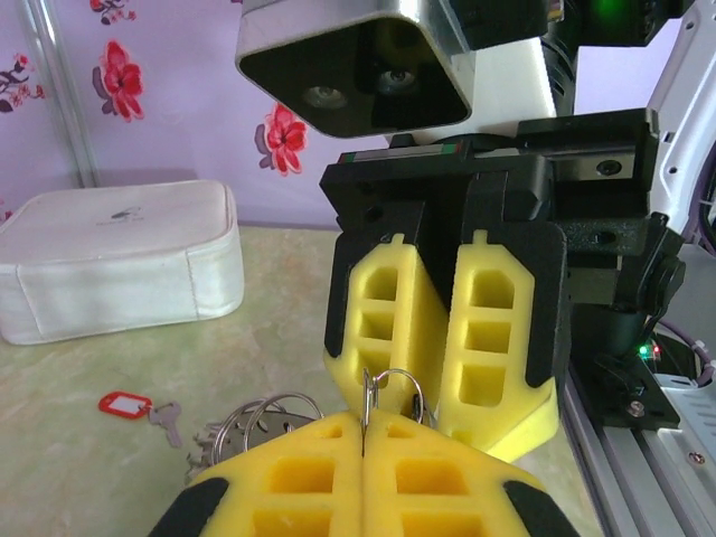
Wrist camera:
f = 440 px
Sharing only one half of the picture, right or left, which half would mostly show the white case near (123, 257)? left
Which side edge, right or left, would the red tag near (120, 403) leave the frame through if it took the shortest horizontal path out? left
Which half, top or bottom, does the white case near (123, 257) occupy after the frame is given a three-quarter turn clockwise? bottom
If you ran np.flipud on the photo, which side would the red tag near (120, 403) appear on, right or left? left
